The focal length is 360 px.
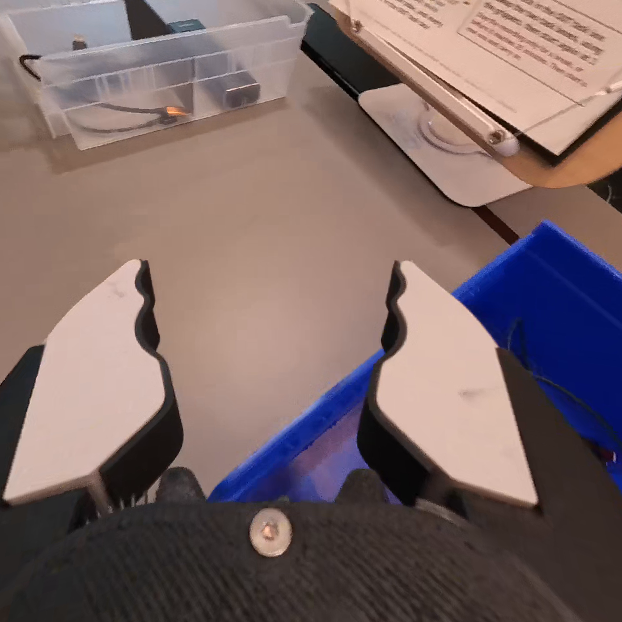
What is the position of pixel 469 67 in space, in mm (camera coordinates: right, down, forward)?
(138, -217, 320)

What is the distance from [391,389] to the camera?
80 mm

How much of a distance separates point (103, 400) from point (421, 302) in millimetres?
83

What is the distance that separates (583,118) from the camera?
289 mm

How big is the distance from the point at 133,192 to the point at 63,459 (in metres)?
0.336

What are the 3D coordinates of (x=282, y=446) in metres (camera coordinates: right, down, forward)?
(-0.015, 0.064, 0.179)

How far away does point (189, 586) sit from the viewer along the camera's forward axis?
0.153 ft

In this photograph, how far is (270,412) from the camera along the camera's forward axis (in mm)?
271

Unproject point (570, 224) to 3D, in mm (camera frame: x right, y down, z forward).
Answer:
(293, -102, 444)

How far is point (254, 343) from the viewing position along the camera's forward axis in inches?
11.48

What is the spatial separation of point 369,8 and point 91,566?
0.466m

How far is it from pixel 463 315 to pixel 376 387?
0.126 ft

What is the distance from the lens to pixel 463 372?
0.086 metres

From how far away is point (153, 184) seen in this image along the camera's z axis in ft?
1.120

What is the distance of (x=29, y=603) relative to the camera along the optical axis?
0.141ft

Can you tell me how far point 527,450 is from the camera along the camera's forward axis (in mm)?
72
